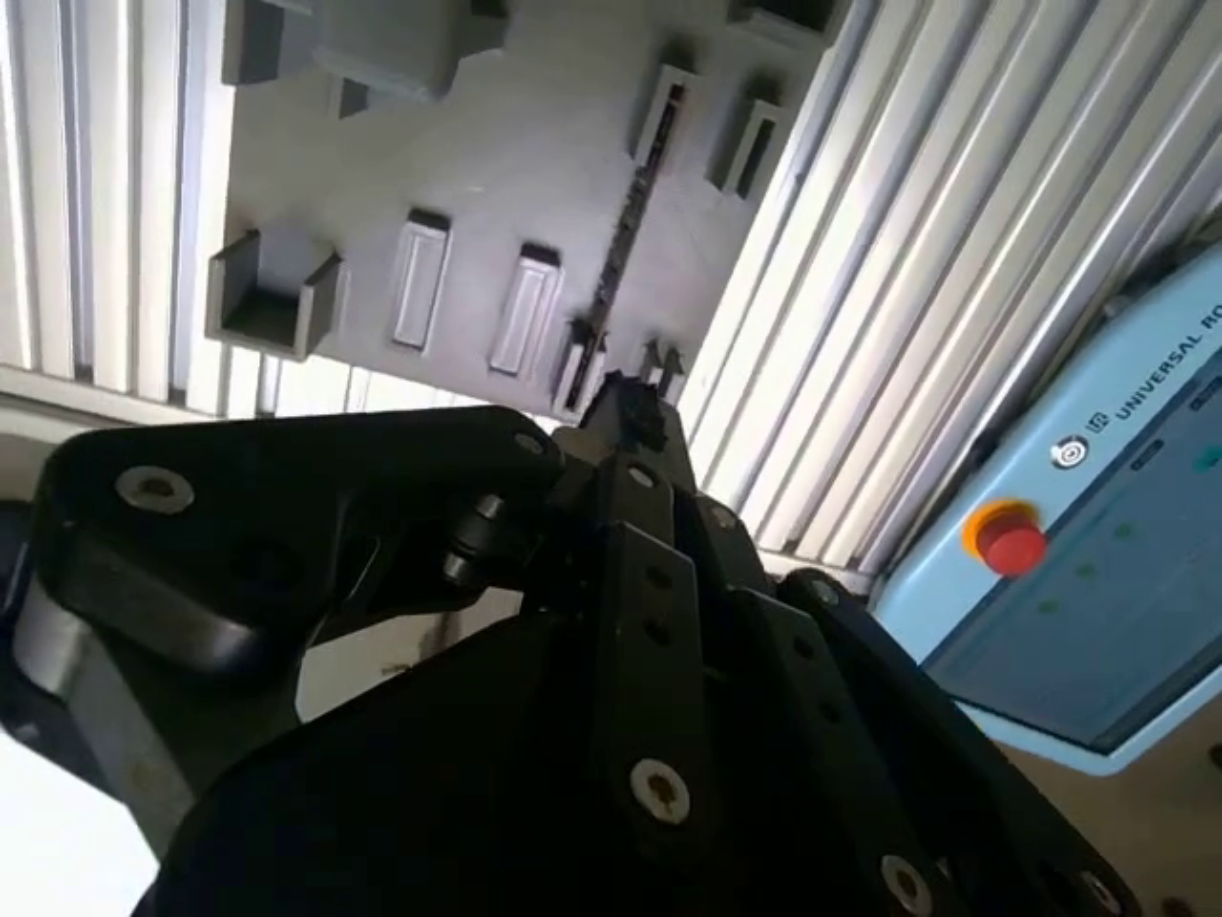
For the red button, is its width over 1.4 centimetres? yep
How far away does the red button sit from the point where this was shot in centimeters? 35.5
